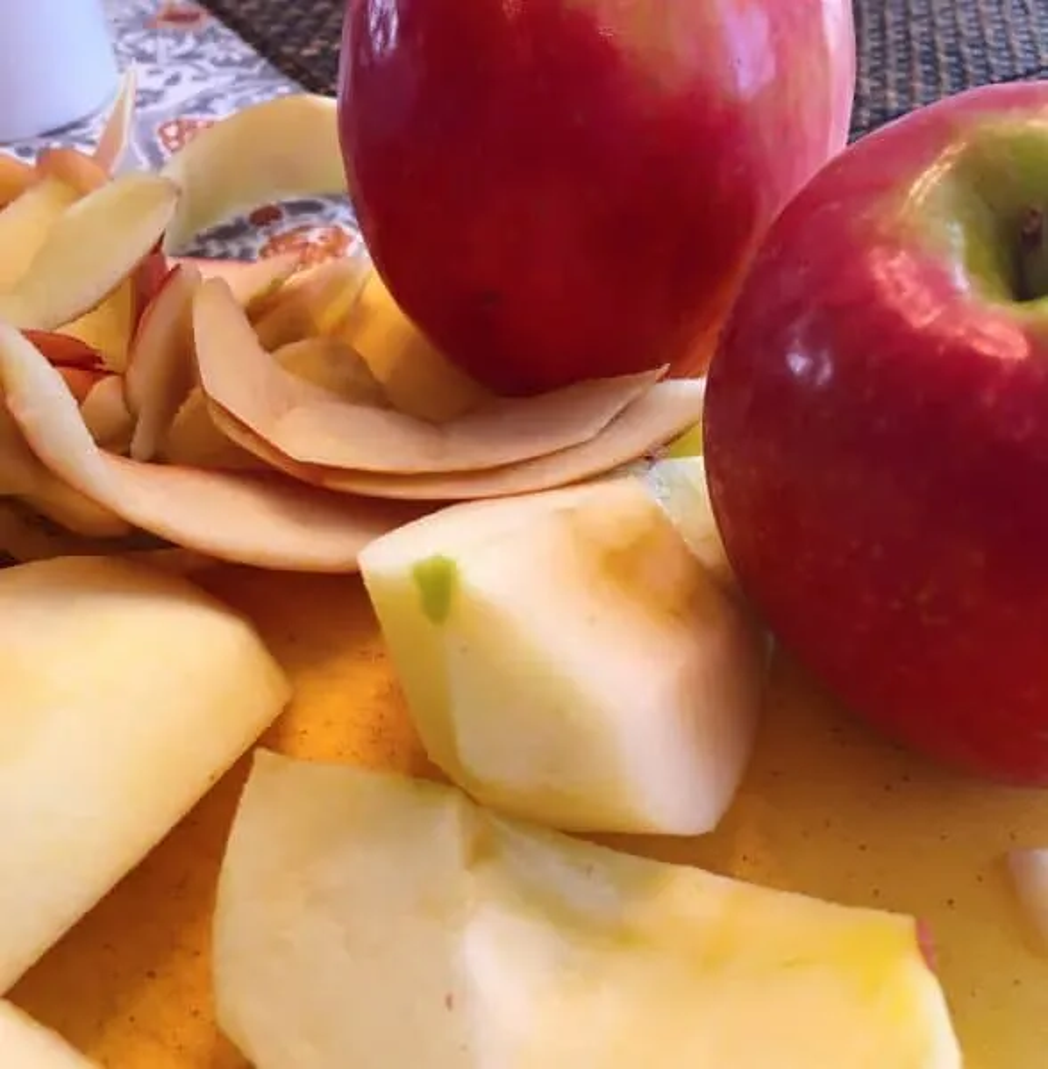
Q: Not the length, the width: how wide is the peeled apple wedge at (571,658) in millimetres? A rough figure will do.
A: 43
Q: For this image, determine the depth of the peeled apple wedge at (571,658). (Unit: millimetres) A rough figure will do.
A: 286
